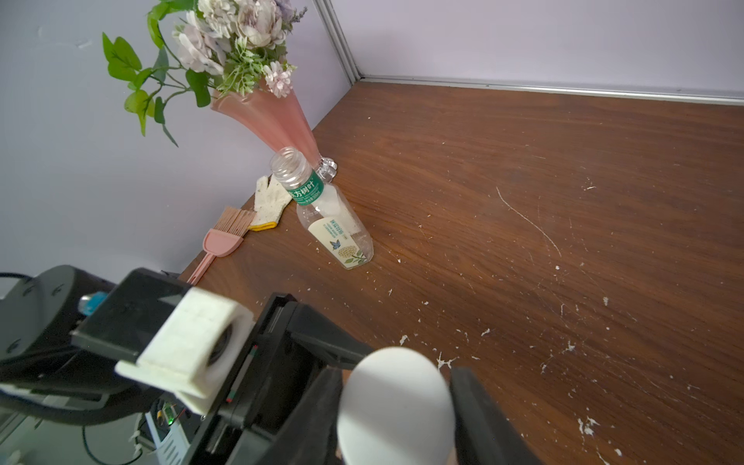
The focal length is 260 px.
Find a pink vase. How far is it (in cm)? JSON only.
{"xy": [269, 115], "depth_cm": 42.5}
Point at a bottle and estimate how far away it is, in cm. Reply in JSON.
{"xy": [326, 215], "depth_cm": 34.2}
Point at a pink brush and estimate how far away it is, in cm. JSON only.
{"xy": [223, 238], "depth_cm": 58.5}
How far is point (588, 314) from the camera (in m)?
0.302
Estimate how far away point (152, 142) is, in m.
0.507
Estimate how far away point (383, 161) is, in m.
0.570
